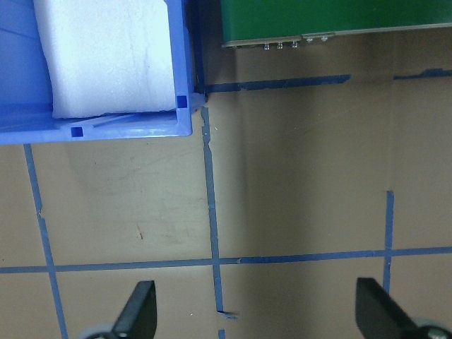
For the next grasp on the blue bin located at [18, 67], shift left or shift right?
left
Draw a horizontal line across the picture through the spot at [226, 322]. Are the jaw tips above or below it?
above
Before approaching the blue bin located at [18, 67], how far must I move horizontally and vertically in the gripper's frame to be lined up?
left: 23.4 cm and up: 14.4 cm
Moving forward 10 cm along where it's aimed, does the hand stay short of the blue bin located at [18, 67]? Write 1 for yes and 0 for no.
1
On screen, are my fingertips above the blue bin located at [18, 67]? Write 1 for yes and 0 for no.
0
